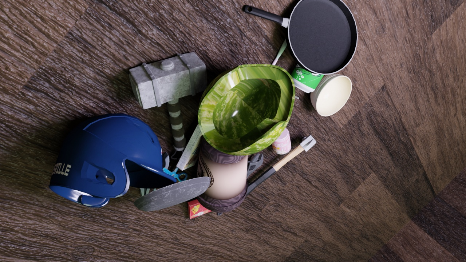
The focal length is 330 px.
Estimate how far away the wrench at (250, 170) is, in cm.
119.1
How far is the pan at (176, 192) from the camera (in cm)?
95.4
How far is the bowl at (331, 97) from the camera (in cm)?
113.7
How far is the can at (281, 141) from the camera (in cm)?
116.5
